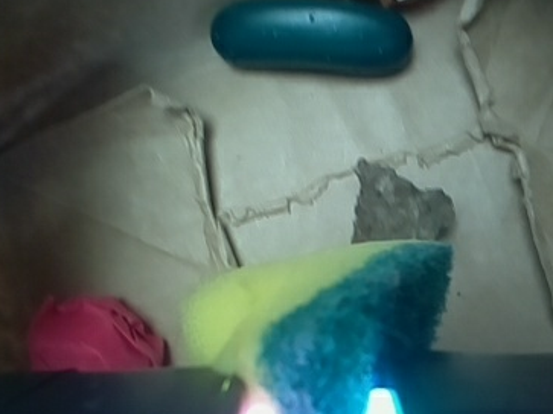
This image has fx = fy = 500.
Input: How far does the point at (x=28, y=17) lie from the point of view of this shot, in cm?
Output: Around 16.9 centimeters
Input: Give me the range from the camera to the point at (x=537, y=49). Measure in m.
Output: Around 0.182 meters
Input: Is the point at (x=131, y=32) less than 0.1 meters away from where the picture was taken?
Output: No
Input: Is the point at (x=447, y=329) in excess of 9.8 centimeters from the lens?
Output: Yes
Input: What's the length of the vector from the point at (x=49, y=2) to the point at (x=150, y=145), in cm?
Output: Around 5.9 centimeters
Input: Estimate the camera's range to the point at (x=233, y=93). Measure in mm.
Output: Around 197 millimeters
